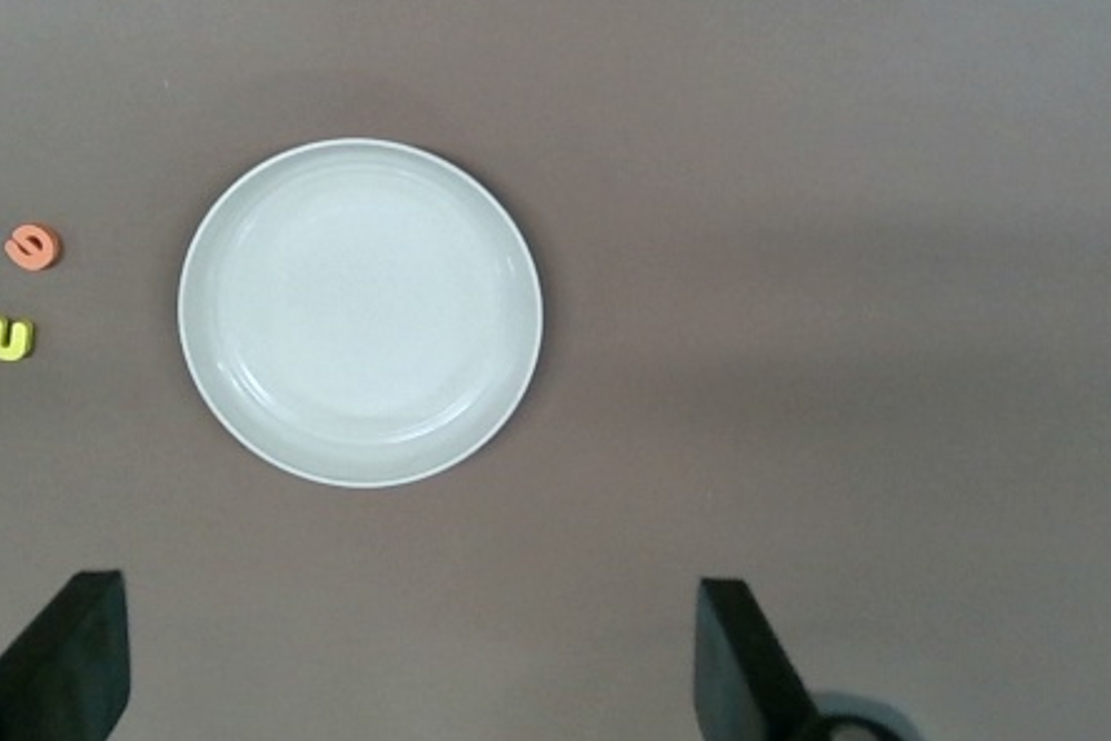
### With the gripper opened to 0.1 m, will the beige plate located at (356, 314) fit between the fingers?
no

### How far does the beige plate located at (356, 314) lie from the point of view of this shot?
55.3 cm from the camera.

